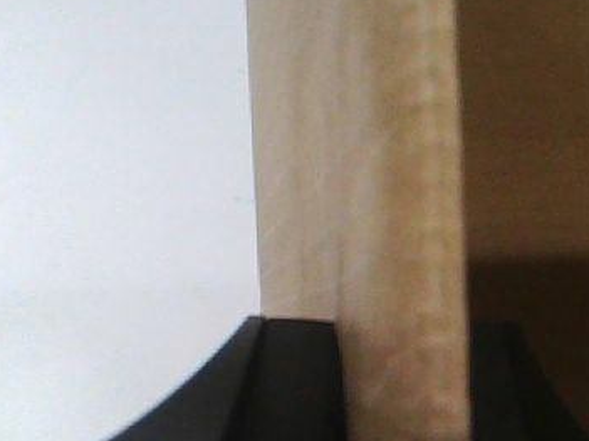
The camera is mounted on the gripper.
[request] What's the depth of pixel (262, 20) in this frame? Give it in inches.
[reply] Pixel (262, 20) sits about 10.1 in away.
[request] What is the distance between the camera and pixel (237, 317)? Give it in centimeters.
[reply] Approximately 41.2 cm.
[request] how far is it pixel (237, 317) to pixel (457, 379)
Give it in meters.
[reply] That's roughly 0.339 m.
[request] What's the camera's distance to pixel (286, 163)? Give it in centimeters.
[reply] Roughly 18.9 cm from the viewpoint.
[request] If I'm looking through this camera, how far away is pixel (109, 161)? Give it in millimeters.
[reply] About 429 mm.
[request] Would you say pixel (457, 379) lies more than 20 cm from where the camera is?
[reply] No
